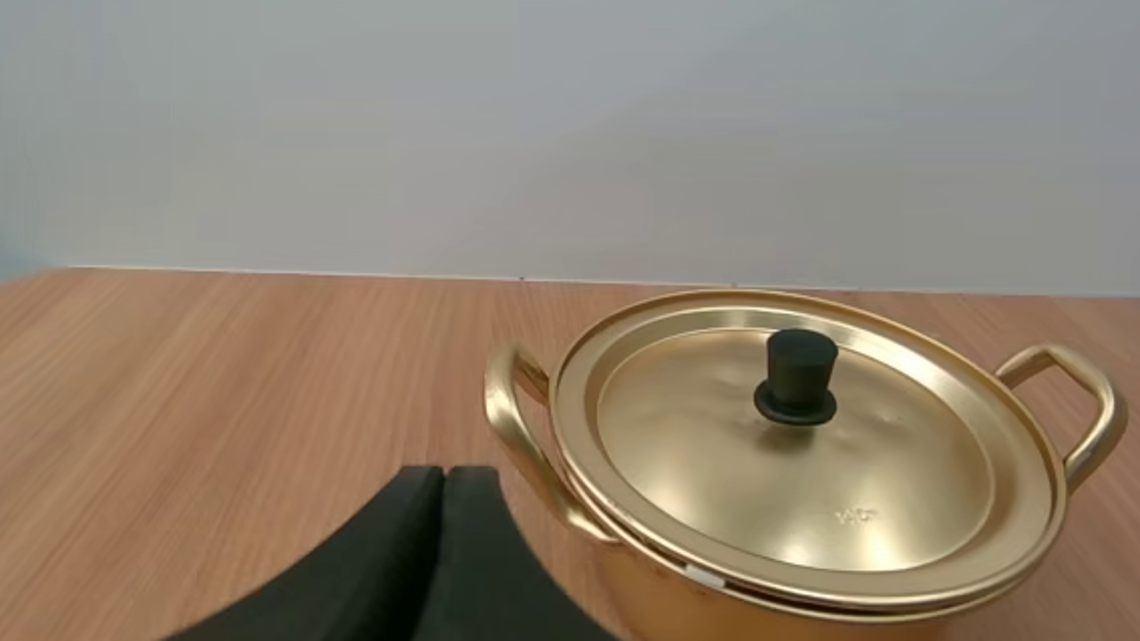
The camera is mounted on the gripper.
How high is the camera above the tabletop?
It's 24 cm up.
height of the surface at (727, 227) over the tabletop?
It's 4 cm up.
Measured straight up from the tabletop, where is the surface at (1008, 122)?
It's 11 cm up.
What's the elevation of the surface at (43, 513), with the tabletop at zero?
Its height is 0 cm.
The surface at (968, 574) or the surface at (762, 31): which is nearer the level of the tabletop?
It's the surface at (968, 574).
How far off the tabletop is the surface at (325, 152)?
It's 8 cm up.
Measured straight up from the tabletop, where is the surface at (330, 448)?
It's 0 cm up.
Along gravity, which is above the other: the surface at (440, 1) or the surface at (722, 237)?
The surface at (440, 1) is higher.
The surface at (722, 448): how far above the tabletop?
It's 7 cm up.
